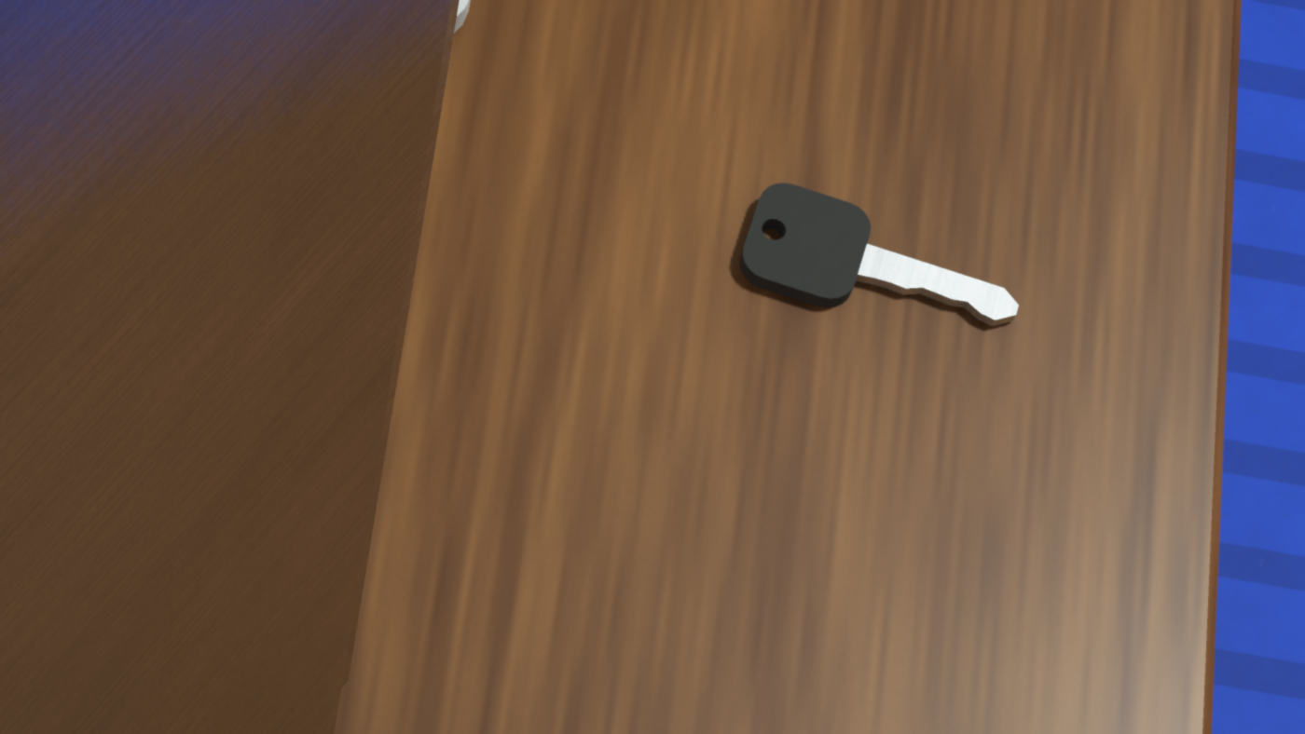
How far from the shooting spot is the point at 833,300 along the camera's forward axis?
55.6cm

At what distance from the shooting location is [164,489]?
35.9 cm

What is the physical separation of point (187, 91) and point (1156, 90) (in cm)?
32.0

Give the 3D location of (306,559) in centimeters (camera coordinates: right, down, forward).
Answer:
(-4.3, 2.4, 43.1)

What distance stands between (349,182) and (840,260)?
8.53 inches

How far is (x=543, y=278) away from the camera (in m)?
0.553

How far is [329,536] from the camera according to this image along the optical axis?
1.427 ft

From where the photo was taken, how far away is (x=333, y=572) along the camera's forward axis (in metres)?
0.448

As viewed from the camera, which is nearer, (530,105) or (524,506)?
(524,506)

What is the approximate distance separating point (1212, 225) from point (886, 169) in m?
0.056

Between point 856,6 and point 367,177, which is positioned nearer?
point 367,177

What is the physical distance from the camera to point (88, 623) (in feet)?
1.195

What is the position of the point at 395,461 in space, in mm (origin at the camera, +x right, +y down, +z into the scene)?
(-40, 15, 534)

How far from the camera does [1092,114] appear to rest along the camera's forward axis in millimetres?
584

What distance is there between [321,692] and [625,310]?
3.79 inches

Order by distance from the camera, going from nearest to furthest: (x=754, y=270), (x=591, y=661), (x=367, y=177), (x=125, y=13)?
(x=125, y=13) → (x=367, y=177) → (x=591, y=661) → (x=754, y=270)

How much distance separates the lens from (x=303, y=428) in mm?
393
